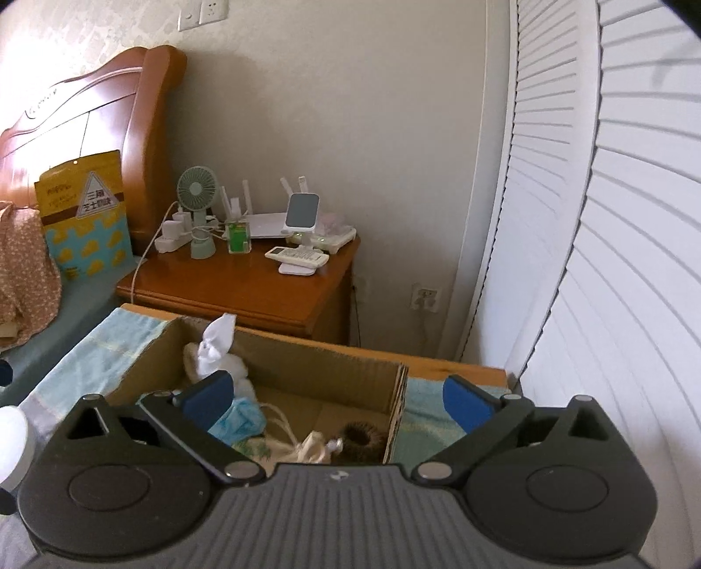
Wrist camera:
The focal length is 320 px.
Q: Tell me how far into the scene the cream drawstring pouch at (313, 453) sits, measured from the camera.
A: It's about 21.7 cm away.
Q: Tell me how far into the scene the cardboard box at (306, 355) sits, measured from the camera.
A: It's about 27.8 cm away.
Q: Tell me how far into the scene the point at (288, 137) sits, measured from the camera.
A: It's about 76.9 cm away.
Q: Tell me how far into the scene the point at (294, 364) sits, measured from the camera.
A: It's about 28.7 cm away.
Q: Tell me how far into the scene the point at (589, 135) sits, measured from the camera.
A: It's about 20.0 cm away.
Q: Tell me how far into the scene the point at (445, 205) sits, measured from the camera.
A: It's about 77.2 cm away.
